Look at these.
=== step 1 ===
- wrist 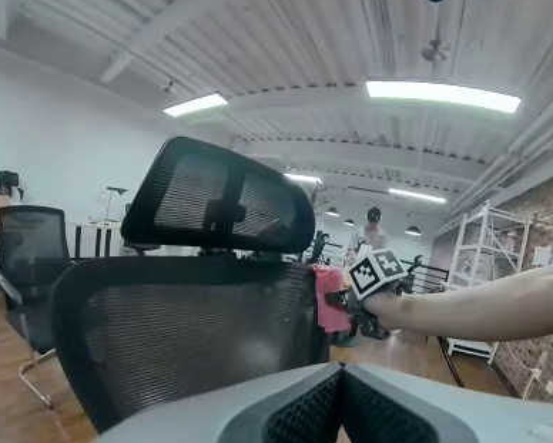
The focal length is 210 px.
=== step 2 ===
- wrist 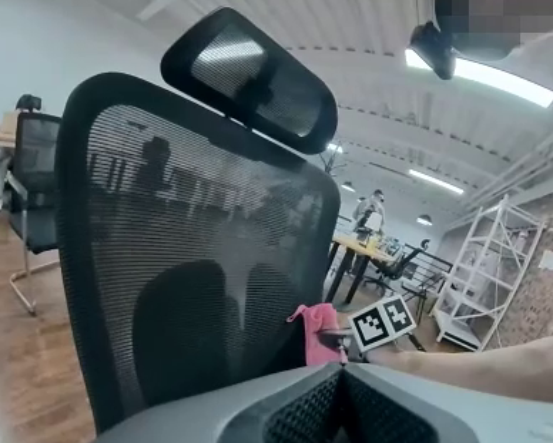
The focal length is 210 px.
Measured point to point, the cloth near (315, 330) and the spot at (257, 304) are 0.15 m apart.
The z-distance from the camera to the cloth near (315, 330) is 0.41 m.
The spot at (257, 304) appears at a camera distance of 0.35 m.
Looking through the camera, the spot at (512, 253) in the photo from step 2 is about 1.46 m away.
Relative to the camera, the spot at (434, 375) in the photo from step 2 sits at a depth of 0.20 m.
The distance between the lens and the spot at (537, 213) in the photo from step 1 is 1.24 m.
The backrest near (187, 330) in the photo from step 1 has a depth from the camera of 0.28 m.
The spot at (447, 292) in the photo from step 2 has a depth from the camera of 2.38 m.
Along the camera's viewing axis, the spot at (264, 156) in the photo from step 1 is 4.86 m out.
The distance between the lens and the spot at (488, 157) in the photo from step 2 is 2.32 m.
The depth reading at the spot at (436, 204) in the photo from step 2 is 3.78 m.
